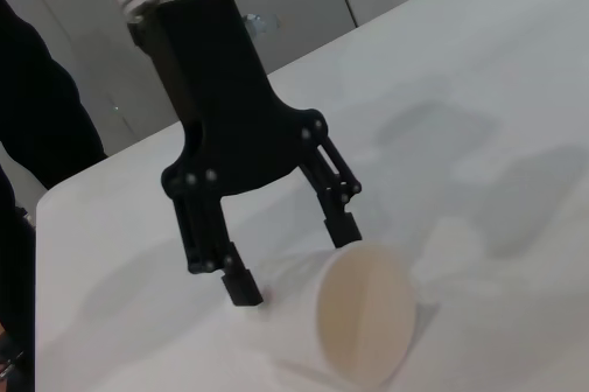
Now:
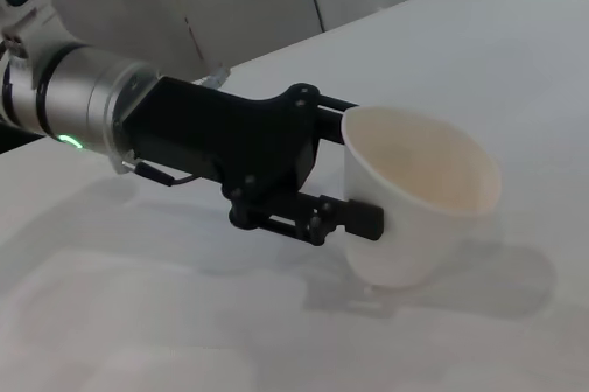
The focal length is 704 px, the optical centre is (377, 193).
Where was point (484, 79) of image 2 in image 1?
[521, 53]
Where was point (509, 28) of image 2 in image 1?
[541, 0]
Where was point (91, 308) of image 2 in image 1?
[167, 309]
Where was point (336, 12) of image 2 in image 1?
[366, 5]
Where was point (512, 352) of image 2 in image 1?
[574, 314]
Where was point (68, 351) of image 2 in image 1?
[150, 350]
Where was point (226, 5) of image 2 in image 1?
[259, 11]
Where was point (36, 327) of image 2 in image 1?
[118, 331]
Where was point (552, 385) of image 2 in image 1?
out of view
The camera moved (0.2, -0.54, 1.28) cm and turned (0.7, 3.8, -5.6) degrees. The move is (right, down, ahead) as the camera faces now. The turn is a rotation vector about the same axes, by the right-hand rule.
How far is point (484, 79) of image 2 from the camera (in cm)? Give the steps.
In image 1: (521, 53)
Lens distortion: small
Without the rotation = (521, 53) rotated by (-0.7, -3.8, 5.6) degrees = (485, 76)
Shift in y = 76 − 79 = -3 px, too small to triangulate
Depth by eye ≈ 60.2 cm
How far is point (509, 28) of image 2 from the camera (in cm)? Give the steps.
In image 1: (541, 0)
Lens distortion: small
Without the rotation = (541, 0) rotated by (-0.7, -3.8, 5.6) degrees = (509, 26)
Shift in y = 26 − 28 = -2 px, too small to triangulate
Depth by eye ≈ 67.6 cm
